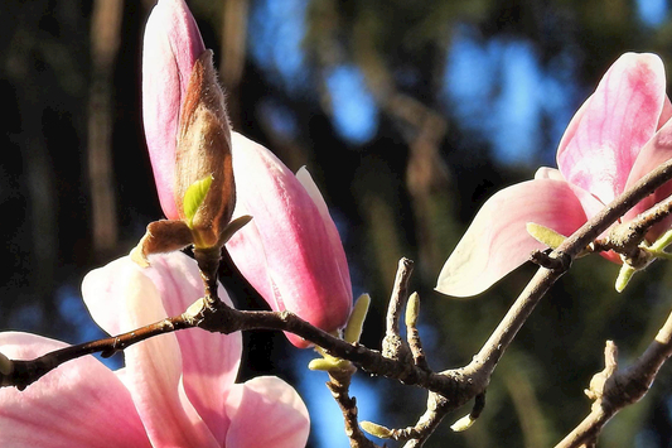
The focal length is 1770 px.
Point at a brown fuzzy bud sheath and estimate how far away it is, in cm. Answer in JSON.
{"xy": [206, 150], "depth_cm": 30.5}
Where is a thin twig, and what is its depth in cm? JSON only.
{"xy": [396, 311], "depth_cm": 36.5}
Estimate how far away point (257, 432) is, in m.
0.375
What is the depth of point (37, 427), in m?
0.353
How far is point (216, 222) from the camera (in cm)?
30.8
